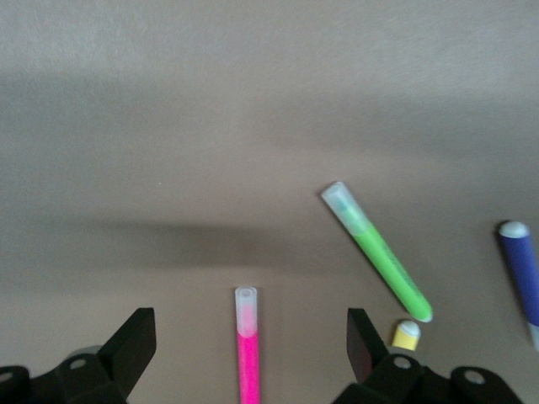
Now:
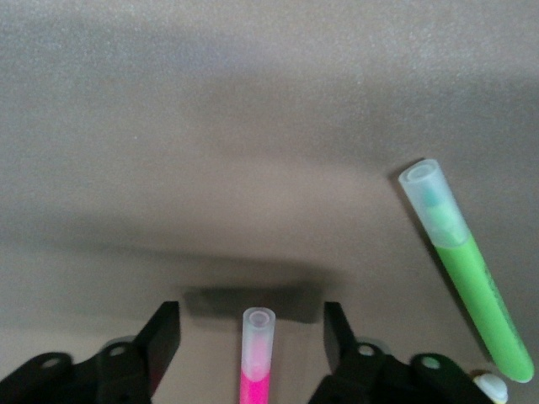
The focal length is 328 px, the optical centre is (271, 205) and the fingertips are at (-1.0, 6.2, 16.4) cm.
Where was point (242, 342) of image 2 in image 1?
[236, 309]
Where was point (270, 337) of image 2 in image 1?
[255, 304]
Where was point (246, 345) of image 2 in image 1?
[239, 311]
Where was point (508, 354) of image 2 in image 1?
[411, 302]
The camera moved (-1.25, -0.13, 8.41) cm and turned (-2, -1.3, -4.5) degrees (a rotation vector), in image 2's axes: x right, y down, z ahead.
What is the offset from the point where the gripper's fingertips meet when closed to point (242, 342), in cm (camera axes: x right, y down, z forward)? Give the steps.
Same point in image 1: (236, 309)
Lens distortion: small
With the camera's turn undone = (236, 309) rotated by (2, 1.3, 4.5) degrees = (236, 294)
Disparity in y = 294 - 342 = -48 px
Pixels from centre = 294 - 205 = 89 px
Depth = (focal length × move down - pixels from centre × move ahead) / disparity = (328 × (-0.13) - 89 × 8.41) / (-48) = (-42.64 - 748.49) / (-48) = -791.13 / (-48) = 16.5 cm
Right of the camera = (x - centre x) × depth / focal length = (242 - 271) × 16.5 / 328 = -1.5 cm
Down from the camera = (y - centre y) × depth / focal length = (342 - 205) × 16.5 / 328 = 6.9 cm
Offset = (right, down, depth) - fingertips = (-1.5, 6.9, 16.5) - (-1.0, 6.2, 16.4) = (-0.5, 0.7, 0.1) cm
Between the fingers? yes
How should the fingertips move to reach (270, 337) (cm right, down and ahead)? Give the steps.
Same point in image 1: (255, 304)
Lens distortion: small
With the camera's turn undone = (255, 304) rotated by (2, 1.3, 4.5) degrees = (255, 290)
Disparity in y = 290 - 337 = -47 px
Pixels from centre = 290 - 205 = 85 px
Depth = (focal length × move down - pixels from centre × move ahead) / disparity = (328 × (-0.13) - 85 × 8.41) / (-47) = (-42.64 - 714.85) / (-47) = -757.49 / (-47) = 16.1 cm
Right of the camera = (x - centre x) × depth / focal length = (270 - 271) × 16.1 / 328 = 0.0 cm
Down from the camera = (y - centre y) × depth / focal length = (337 - 205) × 16.1 / 328 = 6.5 cm
Offset = (right, down, depth) - fingertips = (0.0, 6.5, 16.1) - (-1.0, 6.2, 16.4) = (1.0, 0.3, -0.3) cm
Between the fingers? yes
